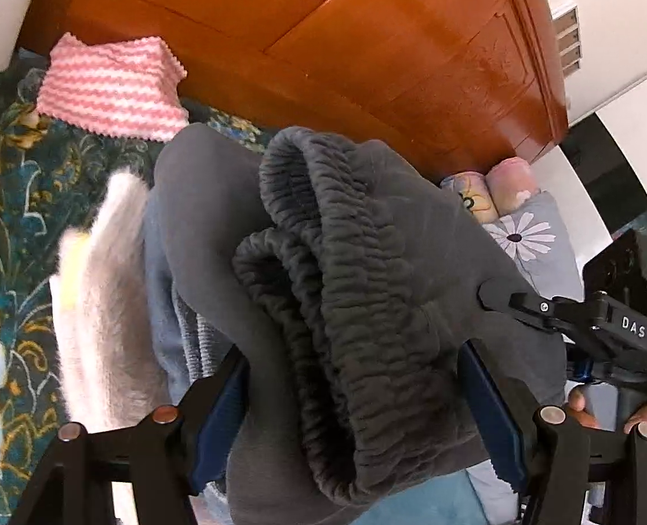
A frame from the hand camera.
[request] Depth reading at the spot at [552, 260]? Give it in centimeters.
[reply] Roughly 90.1 cm from the viewpoint.
[request] what's the real distance the spot at [101, 238] to the spot at [297, 482]
Give it in centimeters.
[reply] Straight line: 15.9 cm.
[request] Tell me the distance from the viewpoint to the spot at [297, 482]. Give it in centimeters.
[reply] 10.6 cm, roughly.
[request] what is distance of the spot at [391, 427] to the camera
Give it in centimeters.
[reply] Looks like 9.3 cm.
[request] Is the spot at [77, 237] at a shallower depth than the spot at [585, 174]? (Y/N)
[reply] Y.
[request] Report the point-to-point distance between the spot at [552, 260] and the spot at [392, 21]. Give it in centimeters.
[reply] ~81.5 cm
[request] Estimate the distance between the camera and the spot at [101, 238]. Give it in centimeters.
[reply] Around 17.2 cm.
[request] What distance separates the spot at [392, 21] from the camera? Give it in centimeters.
[reply] Looks like 46.4 cm.
